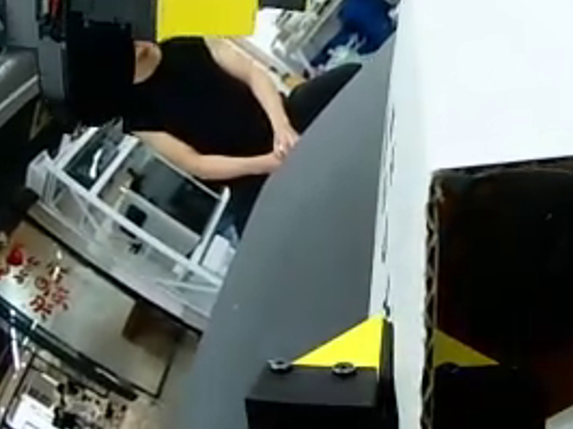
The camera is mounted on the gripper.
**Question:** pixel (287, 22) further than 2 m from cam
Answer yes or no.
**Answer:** yes

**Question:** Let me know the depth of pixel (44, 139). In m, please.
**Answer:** 4.2

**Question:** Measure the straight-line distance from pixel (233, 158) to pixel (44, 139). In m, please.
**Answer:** 3.6

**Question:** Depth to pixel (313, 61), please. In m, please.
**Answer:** 4.8

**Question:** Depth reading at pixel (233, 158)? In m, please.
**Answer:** 1.5

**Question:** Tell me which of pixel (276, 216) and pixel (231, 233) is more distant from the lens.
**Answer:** pixel (231, 233)

